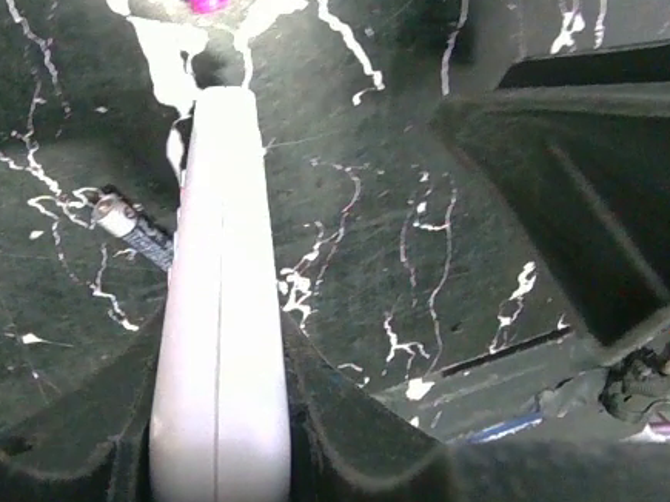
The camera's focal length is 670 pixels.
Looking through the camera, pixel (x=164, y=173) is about 19.6 cm away.
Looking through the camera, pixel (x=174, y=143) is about 19.2 cm away.
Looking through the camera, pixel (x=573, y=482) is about 3.6 cm away.
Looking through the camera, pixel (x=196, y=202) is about 12.2 cm away.
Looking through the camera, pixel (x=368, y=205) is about 24.0 cm away.
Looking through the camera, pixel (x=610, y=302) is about 16.8 cm away.
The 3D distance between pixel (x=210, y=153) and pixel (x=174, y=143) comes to 5.7 cm.
